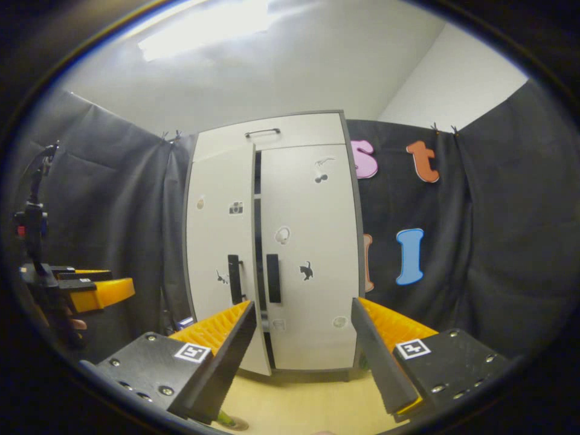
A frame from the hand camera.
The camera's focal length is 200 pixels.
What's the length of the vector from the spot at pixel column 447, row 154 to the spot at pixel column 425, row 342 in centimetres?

128.0 centimetres

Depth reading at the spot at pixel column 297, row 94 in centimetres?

184.1 centimetres

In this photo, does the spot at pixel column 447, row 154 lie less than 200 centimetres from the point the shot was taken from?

Yes

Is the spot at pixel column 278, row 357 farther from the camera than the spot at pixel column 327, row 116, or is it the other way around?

The spot at pixel column 327, row 116

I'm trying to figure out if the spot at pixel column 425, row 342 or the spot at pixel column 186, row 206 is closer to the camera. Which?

The spot at pixel column 425, row 342

